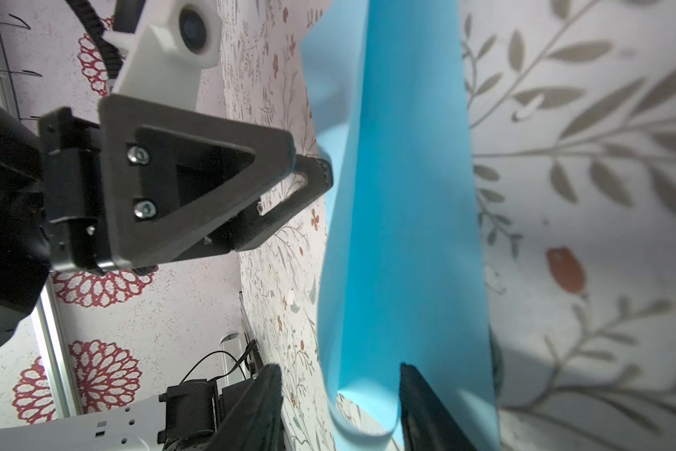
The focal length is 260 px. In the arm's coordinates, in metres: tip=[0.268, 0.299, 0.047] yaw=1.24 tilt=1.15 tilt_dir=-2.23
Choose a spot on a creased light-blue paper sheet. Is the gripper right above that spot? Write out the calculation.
Creased light-blue paper sheet: at (401, 289)
Where the gripper would land: (406, 355)
Error right in the picture ≈ -0.004 m
Error up in the picture ≈ 0.025 m
Picture right, in the arm's axes = (cos(yaw), sin(yaw)) = (cos(1.24), sin(1.24)) = (0.325, 0.946)
Picture up, in the arm's axes = (-sin(yaw), cos(yaw)) = (-0.946, 0.325)
Move = error right × picture right + error up × picture up = -0.004 × (0.325, 0.946) + 0.025 × (-0.946, 0.325) = (-0.025, 0.004) m
Goal = tip + move = (0.268, 0.299) + (-0.025, 0.004) = (0.243, 0.303) m
Distance to move = √((-0.025)² + 0.004²) = 0.025 m
Lined up (within 0.02 m)? 0.025 ≥ 0.02, so no
